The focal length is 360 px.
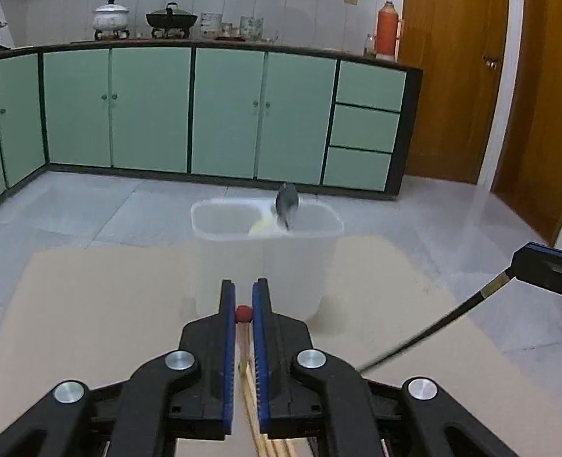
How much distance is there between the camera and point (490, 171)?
7.971 ft

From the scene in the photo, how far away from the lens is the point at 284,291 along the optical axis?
0.383 metres

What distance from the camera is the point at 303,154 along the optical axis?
1886 millimetres

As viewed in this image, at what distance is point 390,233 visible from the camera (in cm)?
170.4

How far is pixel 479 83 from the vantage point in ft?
7.123

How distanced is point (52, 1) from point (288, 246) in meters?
2.682

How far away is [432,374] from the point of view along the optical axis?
349 mm

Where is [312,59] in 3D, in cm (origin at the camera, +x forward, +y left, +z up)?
(163.5, -17.2, 82.7)

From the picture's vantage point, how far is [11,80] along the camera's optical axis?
1327 millimetres

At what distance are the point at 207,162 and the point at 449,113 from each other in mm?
1733

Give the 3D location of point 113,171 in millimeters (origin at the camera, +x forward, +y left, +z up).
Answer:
(1913, 974, 322)

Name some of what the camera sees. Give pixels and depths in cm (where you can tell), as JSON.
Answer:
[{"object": "dark rod", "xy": [459, 312]}, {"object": "wooden chopstick", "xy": [243, 314]}, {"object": "white two-compartment holder", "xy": [231, 250], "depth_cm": 32.6}, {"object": "beige table", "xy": [103, 326], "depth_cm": 34.9}]

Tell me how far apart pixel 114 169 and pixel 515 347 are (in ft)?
7.108

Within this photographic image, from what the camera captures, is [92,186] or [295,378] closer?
[295,378]

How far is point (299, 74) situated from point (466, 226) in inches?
49.41

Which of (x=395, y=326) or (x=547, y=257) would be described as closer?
(x=547, y=257)

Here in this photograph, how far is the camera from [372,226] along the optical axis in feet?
5.771
